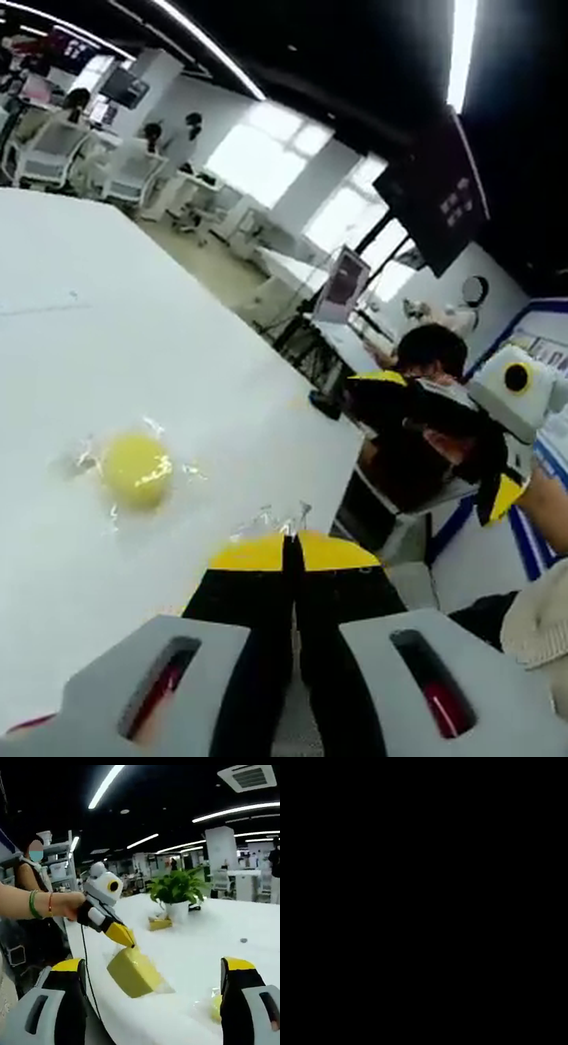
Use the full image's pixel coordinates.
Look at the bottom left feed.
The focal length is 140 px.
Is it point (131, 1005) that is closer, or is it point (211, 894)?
point (131, 1005)

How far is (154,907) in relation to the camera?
125.0 cm

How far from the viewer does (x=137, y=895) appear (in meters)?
2.058

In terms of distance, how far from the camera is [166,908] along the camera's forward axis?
2.717ft

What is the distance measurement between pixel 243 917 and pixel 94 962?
2.761 ft

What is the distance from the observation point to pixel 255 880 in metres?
2.262

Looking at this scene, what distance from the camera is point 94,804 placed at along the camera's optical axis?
2082 mm

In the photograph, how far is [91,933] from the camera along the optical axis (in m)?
0.913

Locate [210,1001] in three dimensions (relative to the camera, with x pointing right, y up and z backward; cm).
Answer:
(17.8, -26.2, -26.8)

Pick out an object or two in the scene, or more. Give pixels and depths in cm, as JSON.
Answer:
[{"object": "yellow block", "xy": [134, 973], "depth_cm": 20.7}]

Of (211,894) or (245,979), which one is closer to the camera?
(245,979)

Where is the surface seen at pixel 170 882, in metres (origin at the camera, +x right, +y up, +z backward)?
(0.170, 0.124, -0.749)

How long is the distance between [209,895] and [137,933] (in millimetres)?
3374

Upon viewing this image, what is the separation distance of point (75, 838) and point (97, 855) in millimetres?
1689

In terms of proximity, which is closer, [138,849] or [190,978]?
[190,978]

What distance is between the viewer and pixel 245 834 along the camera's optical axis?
3.799 m

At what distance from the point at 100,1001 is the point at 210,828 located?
5926 mm

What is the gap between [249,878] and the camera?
2245 mm
